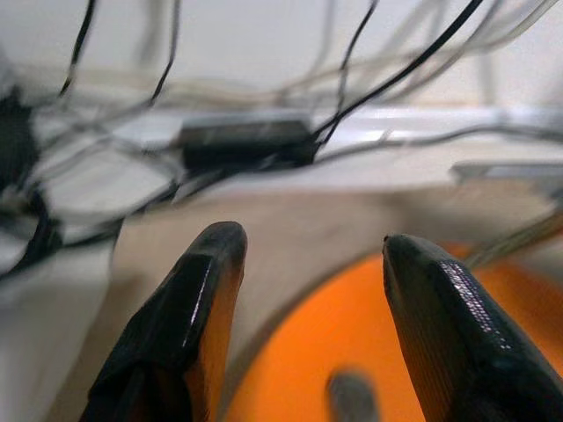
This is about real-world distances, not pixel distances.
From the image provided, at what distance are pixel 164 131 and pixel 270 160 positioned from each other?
0.375 ft

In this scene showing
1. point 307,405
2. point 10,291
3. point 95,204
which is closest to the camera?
point 307,405

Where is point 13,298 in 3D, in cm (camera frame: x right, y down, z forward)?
(-16.4, 5.1, 21.3)

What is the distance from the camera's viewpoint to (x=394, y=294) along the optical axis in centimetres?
9.5

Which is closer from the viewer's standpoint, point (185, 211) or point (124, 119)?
point (185, 211)

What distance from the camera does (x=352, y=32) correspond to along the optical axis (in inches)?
13.63

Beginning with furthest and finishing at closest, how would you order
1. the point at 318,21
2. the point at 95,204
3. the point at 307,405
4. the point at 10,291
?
the point at 318,21, the point at 95,204, the point at 10,291, the point at 307,405

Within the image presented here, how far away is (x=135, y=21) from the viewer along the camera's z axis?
32.6 cm

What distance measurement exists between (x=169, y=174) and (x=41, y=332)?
6.70 inches

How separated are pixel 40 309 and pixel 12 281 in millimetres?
35

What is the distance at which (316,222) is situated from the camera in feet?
0.89

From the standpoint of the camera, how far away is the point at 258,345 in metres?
0.18

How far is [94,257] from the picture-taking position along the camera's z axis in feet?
0.79

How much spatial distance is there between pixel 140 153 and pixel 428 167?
11.30 inches

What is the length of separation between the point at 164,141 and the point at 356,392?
289 millimetres

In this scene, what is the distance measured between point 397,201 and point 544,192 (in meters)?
0.15

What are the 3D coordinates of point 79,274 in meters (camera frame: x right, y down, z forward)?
(-0.133, 0.040, 0.229)

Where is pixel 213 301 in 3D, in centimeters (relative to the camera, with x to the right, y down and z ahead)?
(-1.4, 1.7, 6.8)

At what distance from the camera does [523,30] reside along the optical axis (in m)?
0.37

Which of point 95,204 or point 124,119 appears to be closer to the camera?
point 95,204

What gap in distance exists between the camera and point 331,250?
0.798ft

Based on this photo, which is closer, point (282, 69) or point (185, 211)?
point (185, 211)

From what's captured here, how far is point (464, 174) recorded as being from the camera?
34.5 centimetres
